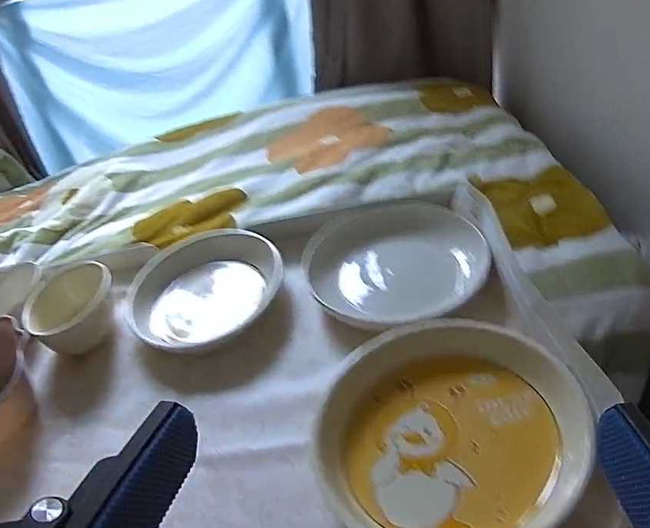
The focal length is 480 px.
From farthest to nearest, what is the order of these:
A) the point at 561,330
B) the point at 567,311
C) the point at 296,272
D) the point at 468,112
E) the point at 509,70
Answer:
1. the point at 509,70
2. the point at 468,112
3. the point at 567,311
4. the point at 296,272
5. the point at 561,330

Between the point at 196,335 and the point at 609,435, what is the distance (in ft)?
1.238

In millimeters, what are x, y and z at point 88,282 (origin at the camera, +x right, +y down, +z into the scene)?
(-261, 19, 475)

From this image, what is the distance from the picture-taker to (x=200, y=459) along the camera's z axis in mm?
323

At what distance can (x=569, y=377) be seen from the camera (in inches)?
11.10

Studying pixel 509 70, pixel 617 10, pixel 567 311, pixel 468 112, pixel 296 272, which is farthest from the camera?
pixel 509 70

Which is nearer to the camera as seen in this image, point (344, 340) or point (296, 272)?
point (344, 340)

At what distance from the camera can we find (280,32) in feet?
4.471

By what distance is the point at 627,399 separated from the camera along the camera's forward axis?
565 millimetres

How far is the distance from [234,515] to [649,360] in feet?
1.922

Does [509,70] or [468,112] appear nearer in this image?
[468,112]

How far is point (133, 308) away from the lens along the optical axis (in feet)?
1.474

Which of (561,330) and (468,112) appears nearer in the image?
(561,330)

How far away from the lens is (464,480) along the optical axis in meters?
0.266

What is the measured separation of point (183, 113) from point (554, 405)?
1442 millimetres

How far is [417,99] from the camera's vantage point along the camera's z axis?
1095 mm

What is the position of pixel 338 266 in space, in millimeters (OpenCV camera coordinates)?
(13, 3, 456)

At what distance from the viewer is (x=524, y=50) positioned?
41.29 inches

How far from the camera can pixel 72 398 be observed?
389 mm

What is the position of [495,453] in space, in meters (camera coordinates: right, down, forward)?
(0.107, 0.122, 0.274)

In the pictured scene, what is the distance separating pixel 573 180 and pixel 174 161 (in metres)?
0.876

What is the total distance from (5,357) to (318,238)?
0.377 metres

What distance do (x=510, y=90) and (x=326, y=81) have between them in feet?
1.736
